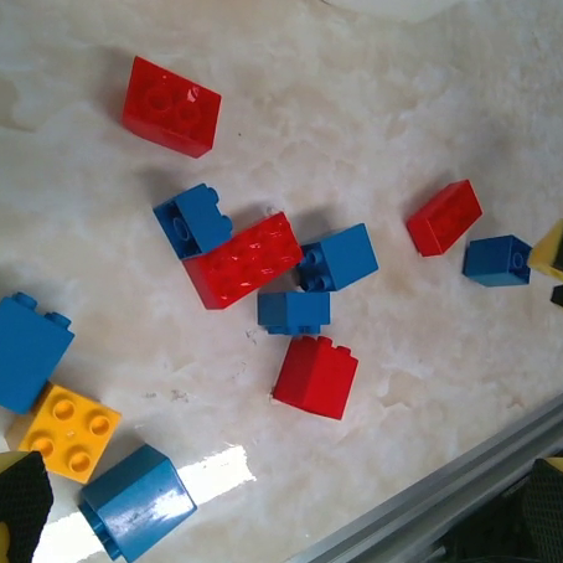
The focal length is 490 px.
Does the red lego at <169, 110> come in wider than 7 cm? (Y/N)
N

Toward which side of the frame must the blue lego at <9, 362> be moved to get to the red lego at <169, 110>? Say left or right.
Right

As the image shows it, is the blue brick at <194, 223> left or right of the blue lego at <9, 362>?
Right

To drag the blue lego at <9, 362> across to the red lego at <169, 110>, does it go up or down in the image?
Up

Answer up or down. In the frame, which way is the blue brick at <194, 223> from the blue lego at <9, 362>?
Up

